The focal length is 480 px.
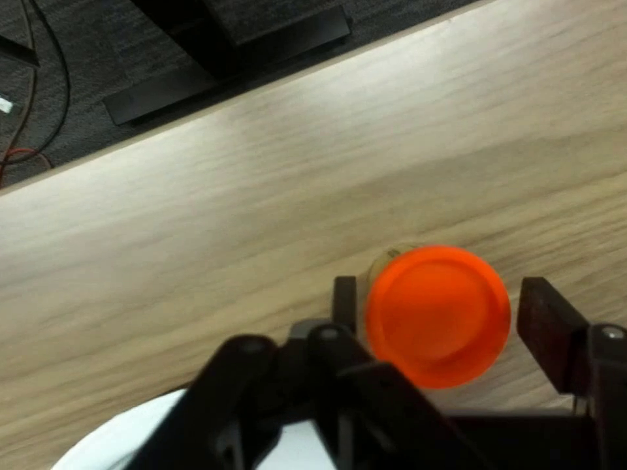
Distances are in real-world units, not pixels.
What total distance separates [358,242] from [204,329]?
0.080 metres

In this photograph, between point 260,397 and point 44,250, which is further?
point 44,250

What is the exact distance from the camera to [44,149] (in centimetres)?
126.9

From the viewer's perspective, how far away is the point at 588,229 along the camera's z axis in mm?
212

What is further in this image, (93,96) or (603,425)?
(93,96)

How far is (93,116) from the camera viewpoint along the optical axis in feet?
4.117

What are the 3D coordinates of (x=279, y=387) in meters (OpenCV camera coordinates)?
(-0.008, 0.036, 0.114)

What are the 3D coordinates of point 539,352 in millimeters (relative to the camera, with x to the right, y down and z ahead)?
(71, 37, 145)

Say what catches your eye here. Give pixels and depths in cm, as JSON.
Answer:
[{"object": "flat orange-red lid", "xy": [437, 320], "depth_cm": 16.5}]

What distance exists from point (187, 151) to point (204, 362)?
3.72 inches

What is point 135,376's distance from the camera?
22.4cm

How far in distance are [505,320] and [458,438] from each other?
97mm

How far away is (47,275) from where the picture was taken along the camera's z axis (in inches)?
8.57

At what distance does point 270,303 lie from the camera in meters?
0.219

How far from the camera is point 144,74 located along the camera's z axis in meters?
1.238

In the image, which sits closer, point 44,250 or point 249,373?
point 249,373

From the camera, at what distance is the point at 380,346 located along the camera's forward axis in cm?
16.5

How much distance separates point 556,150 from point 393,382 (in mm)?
161
